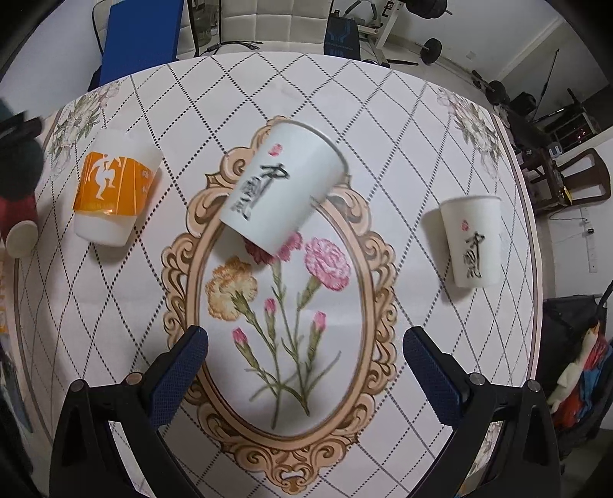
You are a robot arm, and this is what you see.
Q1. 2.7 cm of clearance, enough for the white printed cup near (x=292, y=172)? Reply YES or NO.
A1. NO

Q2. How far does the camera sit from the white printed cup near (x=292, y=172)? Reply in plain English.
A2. From the lens, the white printed cup near (x=292, y=172) is about 14.1 cm away.

